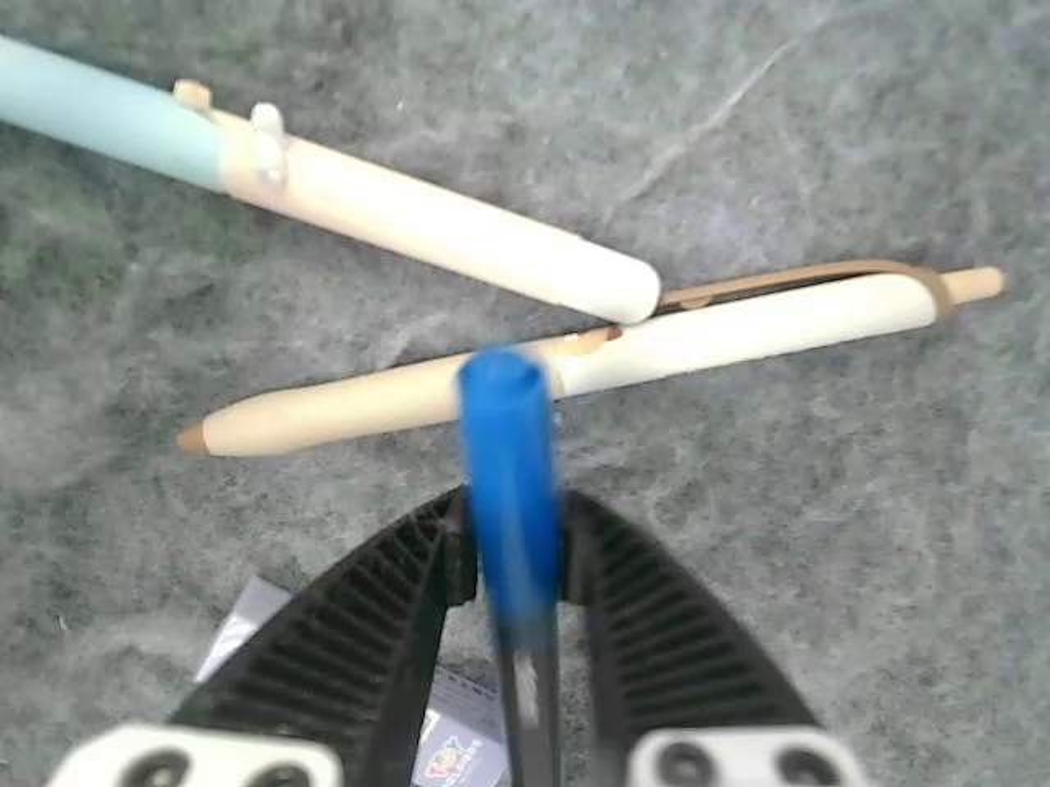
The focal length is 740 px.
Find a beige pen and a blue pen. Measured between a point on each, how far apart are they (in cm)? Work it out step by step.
Beige pen: at (883, 295), depth ≈ 12.7 cm
Blue pen: at (504, 405), depth ≈ 10.8 cm
Offset across the image ≈ 6.7 cm
Depth offset = 12.7 − 10.8 = 1.9 cm
Distance = √(offset across the image² + depth offset²) = √(6.7² + 1.9²) = 7.0 cm
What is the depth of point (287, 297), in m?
0.132
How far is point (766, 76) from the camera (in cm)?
12.6
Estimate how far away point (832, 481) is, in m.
0.144
